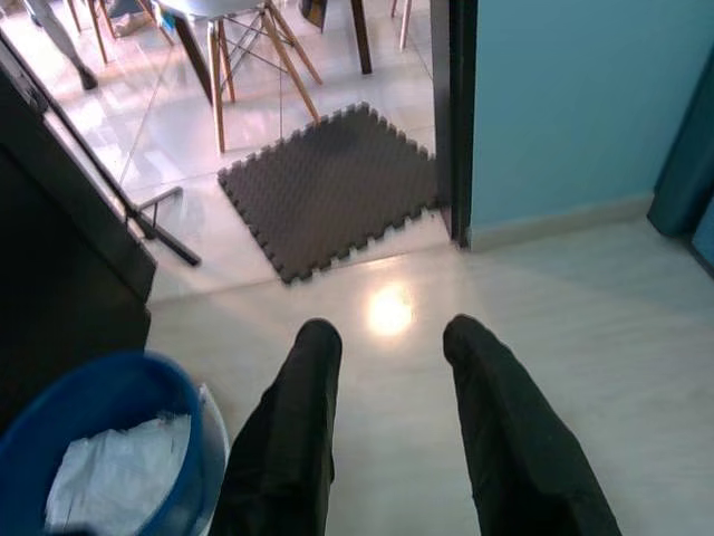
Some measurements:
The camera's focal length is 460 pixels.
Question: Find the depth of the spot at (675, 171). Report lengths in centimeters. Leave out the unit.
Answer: 87.0

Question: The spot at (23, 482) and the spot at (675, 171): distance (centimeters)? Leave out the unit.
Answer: 116.0

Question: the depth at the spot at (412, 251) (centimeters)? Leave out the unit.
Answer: 101.0

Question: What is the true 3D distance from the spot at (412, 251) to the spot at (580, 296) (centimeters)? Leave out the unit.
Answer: 34.7

